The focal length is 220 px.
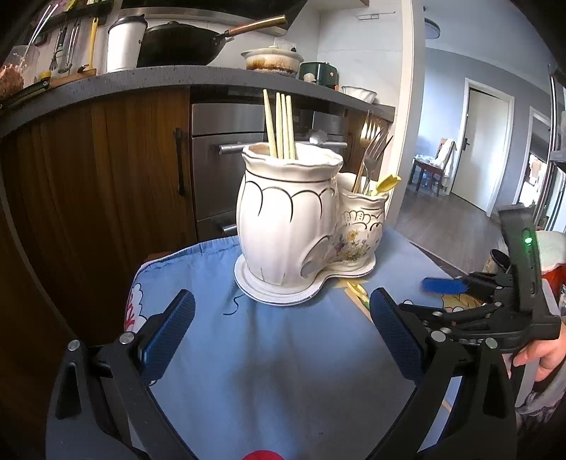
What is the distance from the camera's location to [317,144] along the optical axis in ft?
2.100

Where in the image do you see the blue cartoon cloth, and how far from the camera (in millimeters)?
[269,353], 171 millimeters

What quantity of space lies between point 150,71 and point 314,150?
1.168ft

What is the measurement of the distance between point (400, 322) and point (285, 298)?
14.2 cm

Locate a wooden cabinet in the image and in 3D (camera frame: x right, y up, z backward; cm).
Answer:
[106,183], at (-35.1, 9.8, -33.0)

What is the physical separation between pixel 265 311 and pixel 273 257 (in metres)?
0.070

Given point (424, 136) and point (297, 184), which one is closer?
point (297, 184)

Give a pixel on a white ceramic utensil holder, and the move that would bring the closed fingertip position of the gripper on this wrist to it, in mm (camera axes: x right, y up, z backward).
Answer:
(288,219), offset (6, 44, -31)

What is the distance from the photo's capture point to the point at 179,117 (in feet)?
1.239

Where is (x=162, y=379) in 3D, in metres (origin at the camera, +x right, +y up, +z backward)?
(-0.096, -0.120, -0.128)

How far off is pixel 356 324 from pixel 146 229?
1.525 feet

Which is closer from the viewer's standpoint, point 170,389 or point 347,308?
point 170,389

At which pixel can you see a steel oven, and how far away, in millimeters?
[226, 166], 514 millimeters

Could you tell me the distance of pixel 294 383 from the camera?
148 millimetres

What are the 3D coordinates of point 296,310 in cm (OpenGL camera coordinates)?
(1.7, -8.2, -21.9)

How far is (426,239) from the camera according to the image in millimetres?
1437

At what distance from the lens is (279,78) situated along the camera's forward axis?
0.453 m

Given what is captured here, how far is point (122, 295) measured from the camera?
1.459 feet

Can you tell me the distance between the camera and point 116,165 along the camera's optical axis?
33.1 centimetres

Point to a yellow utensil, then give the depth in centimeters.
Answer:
(387, 183), 19.3 centimeters

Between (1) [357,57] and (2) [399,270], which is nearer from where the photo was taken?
(2) [399,270]

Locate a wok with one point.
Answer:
(183,42)

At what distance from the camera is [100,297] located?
0.400 metres
